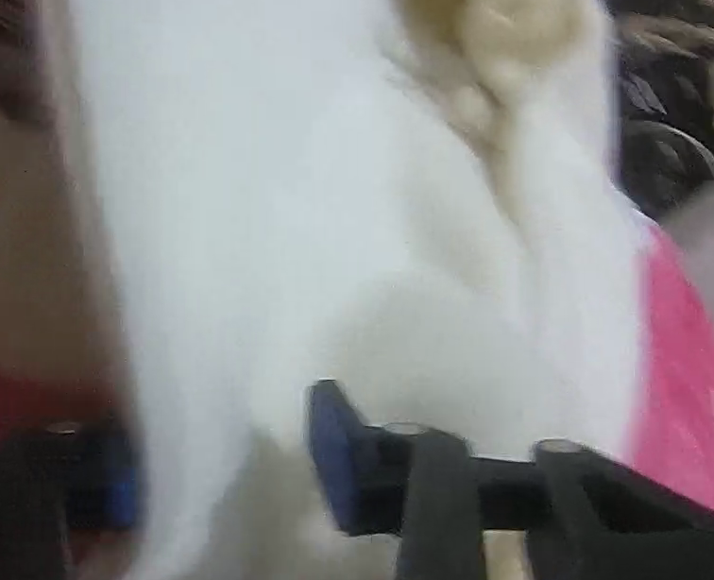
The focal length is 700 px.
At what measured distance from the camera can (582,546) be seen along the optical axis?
70 millimetres

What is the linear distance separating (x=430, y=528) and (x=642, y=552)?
0.96 inches

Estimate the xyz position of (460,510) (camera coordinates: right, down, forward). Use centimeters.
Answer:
(1.3, 2.6, 8.1)

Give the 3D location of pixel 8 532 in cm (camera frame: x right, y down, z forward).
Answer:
(-3.7, 2.7, 6.6)

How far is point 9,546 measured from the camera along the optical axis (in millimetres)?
64

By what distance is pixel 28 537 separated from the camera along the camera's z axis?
6.6cm

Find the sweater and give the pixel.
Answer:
(297, 123)

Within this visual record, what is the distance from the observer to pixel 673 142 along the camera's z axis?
1788 mm

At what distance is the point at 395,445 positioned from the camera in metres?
0.102

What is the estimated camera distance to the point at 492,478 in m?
0.091

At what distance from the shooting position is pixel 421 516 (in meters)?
0.080

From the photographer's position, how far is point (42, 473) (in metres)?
0.081
